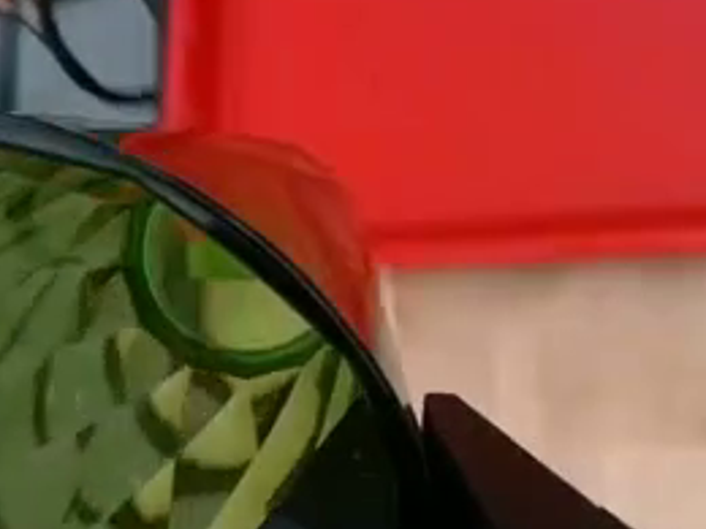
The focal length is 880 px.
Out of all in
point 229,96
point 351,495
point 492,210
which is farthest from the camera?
point 229,96

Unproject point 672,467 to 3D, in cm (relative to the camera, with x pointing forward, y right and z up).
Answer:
(35.2, 12.8, -8.2)

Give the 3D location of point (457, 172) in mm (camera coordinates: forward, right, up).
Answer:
(414, 49, 43)

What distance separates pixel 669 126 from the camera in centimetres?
36.8

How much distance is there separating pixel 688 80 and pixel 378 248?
0.152 meters

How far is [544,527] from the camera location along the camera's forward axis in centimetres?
6.8

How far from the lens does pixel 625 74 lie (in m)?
0.380

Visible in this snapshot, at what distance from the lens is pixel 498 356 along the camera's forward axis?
395 mm

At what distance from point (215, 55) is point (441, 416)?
428 mm

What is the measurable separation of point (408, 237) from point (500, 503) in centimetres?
34.1

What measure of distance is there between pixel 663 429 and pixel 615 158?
0.115m

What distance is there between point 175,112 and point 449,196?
0.164m

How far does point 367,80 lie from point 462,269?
11.1 centimetres

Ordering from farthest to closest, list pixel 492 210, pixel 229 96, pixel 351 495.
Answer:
pixel 229 96, pixel 492 210, pixel 351 495

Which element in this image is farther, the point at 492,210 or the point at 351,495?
the point at 492,210

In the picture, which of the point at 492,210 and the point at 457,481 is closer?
the point at 457,481

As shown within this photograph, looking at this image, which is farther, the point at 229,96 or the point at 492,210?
the point at 229,96

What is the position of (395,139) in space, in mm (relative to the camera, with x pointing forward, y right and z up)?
(433, 20, 61)

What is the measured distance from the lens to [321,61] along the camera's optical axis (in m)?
0.460

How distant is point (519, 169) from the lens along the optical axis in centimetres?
39.9

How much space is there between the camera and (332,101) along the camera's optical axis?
0.453 m

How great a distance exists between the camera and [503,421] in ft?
1.279

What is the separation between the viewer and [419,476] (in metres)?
0.082
